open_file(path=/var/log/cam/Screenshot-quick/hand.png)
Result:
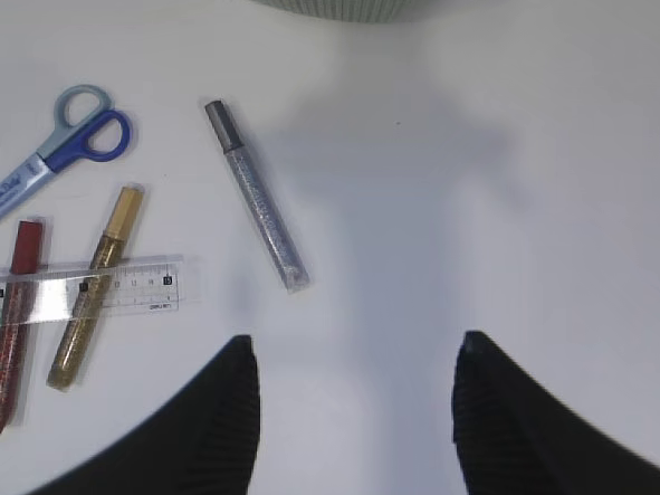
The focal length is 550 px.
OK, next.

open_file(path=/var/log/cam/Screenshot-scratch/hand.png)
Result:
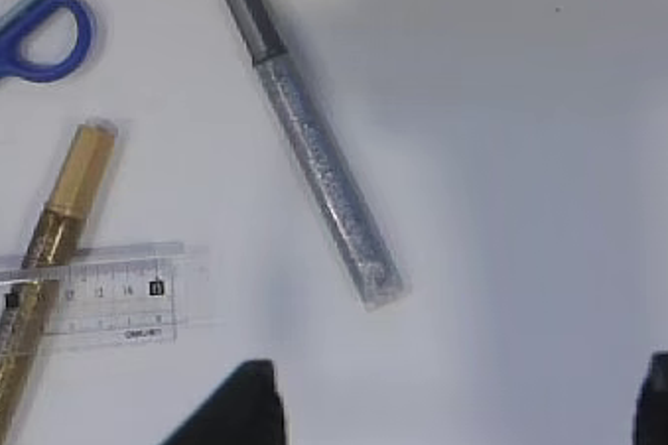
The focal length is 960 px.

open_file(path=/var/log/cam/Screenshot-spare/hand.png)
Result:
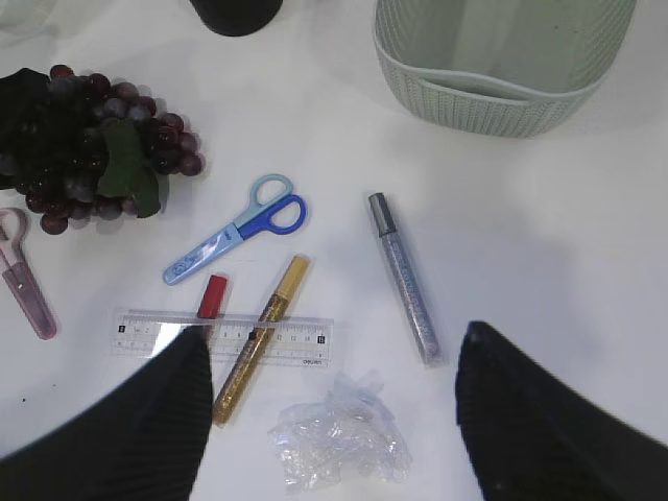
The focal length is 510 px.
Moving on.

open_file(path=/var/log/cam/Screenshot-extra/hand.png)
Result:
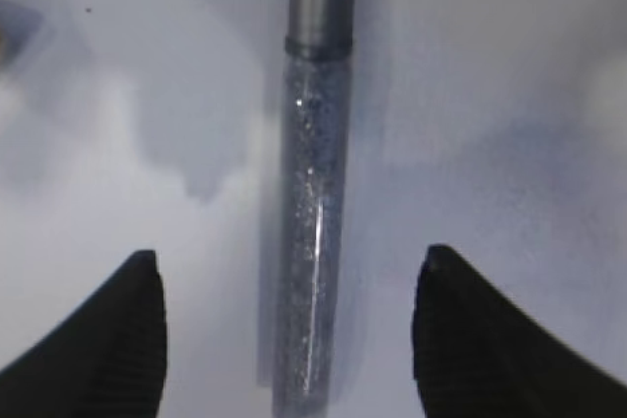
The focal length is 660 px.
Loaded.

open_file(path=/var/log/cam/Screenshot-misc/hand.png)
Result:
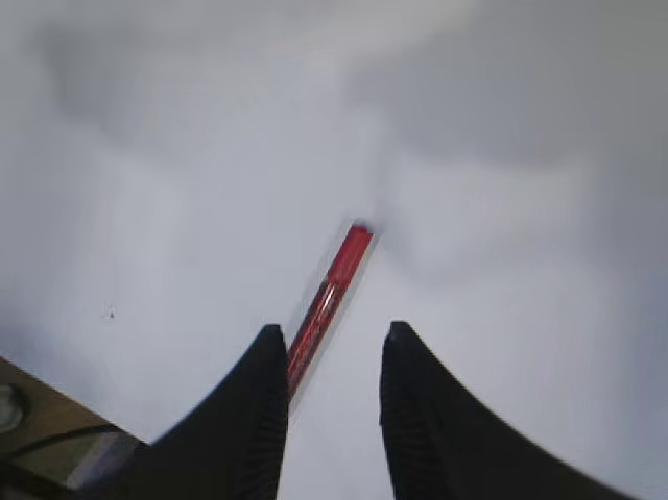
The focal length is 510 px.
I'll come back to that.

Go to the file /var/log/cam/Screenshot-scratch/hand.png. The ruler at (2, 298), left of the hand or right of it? left
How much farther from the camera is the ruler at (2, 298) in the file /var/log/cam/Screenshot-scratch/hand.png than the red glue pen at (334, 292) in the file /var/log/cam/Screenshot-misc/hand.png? 0.056 meters
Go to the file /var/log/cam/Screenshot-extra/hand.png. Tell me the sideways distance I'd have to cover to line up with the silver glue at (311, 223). right: 0.006 meters
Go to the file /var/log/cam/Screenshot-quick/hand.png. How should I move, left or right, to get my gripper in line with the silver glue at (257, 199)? left
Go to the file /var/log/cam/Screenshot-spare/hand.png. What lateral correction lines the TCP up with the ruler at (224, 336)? left: 0.074 meters
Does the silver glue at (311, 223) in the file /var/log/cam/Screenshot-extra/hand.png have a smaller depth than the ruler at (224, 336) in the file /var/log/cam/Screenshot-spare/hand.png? yes
